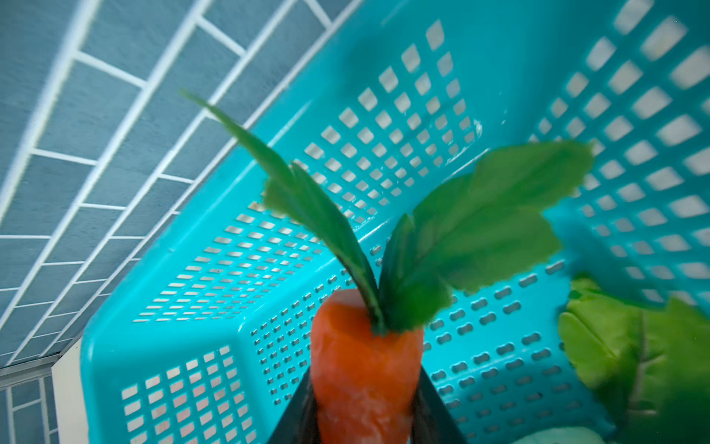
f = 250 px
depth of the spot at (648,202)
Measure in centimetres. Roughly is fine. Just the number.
9
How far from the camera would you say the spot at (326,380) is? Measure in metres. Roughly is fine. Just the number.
0.07
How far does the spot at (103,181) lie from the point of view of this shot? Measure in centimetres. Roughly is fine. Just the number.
24
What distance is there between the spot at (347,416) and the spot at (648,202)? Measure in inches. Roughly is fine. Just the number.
5
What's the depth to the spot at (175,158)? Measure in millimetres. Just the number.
252
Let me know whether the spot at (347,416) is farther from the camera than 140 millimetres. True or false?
False.
